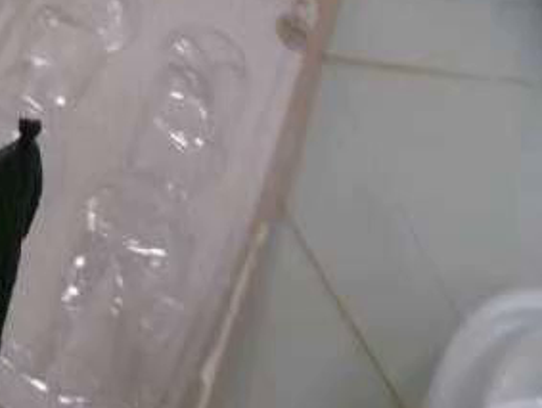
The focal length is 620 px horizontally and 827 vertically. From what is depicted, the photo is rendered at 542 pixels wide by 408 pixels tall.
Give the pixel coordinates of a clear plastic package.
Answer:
(85, 267)

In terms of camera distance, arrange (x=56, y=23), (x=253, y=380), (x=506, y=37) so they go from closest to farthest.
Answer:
1. (x=253, y=380)
2. (x=56, y=23)
3. (x=506, y=37)

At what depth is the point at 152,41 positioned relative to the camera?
0.224 meters

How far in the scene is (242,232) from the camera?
19.2cm

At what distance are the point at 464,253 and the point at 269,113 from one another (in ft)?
0.242

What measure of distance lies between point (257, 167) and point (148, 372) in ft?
0.212

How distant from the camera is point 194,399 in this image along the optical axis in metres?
0.165

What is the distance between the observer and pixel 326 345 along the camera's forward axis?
0.180m

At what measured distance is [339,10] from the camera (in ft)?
0.831

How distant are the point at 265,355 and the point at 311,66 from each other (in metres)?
0.093

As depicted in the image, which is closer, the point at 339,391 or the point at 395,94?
the point at 339,391

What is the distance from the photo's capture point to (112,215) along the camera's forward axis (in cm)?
18.5

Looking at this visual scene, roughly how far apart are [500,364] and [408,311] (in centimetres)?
2.8

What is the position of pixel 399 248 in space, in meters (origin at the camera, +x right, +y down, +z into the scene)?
(0.041, 0.010, 0.202)

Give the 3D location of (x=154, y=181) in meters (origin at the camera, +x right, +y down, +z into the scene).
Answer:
(-0.037, -0.006, 0.195)

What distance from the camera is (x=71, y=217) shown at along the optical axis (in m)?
0.182

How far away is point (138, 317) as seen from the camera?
0.172 metres

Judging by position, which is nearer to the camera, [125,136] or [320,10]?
[125,136]
